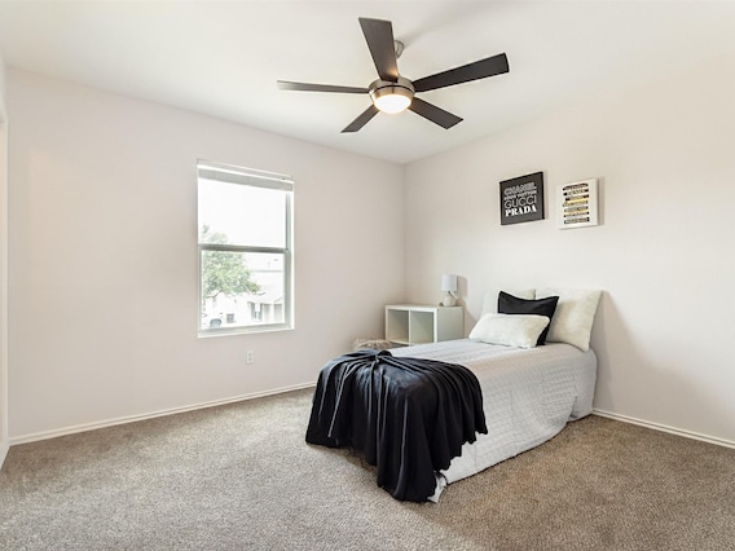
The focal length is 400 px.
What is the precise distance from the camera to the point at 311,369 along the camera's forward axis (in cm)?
419

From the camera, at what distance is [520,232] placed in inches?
151

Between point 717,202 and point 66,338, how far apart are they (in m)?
4.59

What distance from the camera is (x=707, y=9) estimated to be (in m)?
2.20

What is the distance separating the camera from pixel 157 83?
290cm

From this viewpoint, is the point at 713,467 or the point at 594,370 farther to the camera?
the point at 594,370

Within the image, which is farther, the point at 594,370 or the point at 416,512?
the point at 594,370

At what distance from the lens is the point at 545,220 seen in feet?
12.0

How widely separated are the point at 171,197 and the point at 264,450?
7.15ft

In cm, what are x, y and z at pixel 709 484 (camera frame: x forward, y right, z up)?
(216, 180, -110)

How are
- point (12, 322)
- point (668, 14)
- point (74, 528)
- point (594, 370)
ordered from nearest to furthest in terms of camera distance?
1. point (74, 528)
2. point (668, 14)
3. point (12, 322)
4. point (594, 370)

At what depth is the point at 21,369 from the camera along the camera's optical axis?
2.69m

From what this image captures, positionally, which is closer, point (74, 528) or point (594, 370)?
point (74, 528)

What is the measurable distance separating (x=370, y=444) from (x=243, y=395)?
1832 mm

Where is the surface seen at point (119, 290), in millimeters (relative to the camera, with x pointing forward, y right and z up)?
(3069, -1929, -115)

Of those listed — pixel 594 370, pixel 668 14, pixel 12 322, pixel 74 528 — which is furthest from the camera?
pixel 594 370

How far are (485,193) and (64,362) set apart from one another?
3.92 metres

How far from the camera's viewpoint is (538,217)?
3.67 metres

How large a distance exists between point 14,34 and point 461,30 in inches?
104

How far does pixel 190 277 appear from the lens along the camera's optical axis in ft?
11.2

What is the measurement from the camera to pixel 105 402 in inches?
118

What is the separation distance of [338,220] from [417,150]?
1.19 metres

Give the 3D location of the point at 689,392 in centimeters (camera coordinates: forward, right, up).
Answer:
(283, 222, -81)
